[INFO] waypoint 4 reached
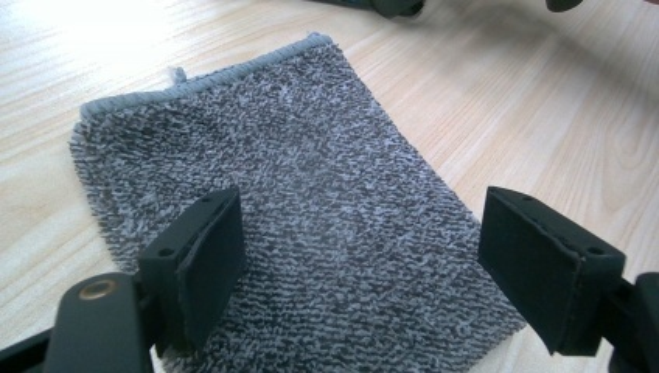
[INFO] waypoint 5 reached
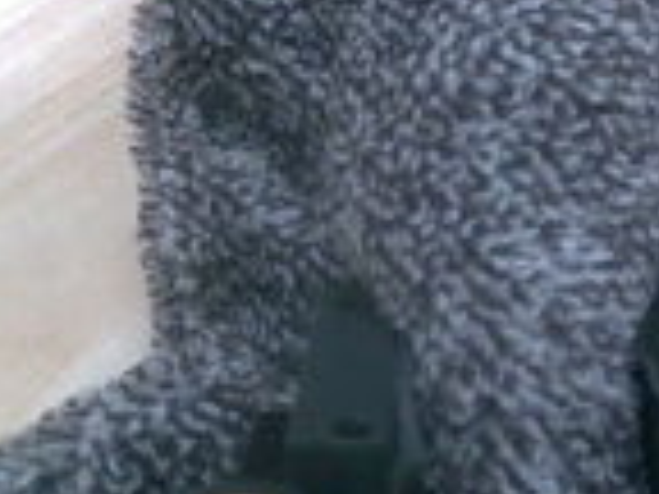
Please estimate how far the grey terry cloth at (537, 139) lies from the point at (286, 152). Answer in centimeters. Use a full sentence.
The point at (286, 152) lies at a distance from the grey terry cloth at (537, 139) of about 3.2 centimeters.
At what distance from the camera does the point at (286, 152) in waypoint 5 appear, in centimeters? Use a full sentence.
The point at (286, 152) in waypoint 5 is at a depth of 11.2 centimeters.
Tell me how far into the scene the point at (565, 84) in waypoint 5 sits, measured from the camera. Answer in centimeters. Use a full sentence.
The point at (565, 84) in waypoint 5 lies at roughly 9.3 centimeters from the camera.
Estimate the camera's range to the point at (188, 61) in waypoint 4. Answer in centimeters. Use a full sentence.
The camera sees the point at (188, 61) in waypoint 4 at a depth of 16.5 centimeters.
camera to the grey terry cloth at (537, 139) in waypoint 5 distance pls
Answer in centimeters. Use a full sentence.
Judging by eye, the grey terry cloth at (537, 139) in waypoint 5 is 9.1 centimeters from the camera.
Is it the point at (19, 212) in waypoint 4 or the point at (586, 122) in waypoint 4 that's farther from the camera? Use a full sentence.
Between the point at (586, 122) in waypoint 4 and the point at (19, 212) in waypoint 4, the one that lies farther from the camera is the point at (586, 122) in waypoint 4.
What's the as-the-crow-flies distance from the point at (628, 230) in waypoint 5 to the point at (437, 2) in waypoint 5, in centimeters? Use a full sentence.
In the real scene, the point at (628, 230) in waypoint 5 and the point at (437, 2) in waypoint 5 are separated by 3.0 centimeters, point to point.
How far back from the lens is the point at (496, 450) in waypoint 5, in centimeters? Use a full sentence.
The range from the camera to the point at (496, 450) in waypoint 5 is 8.0 centimeters.
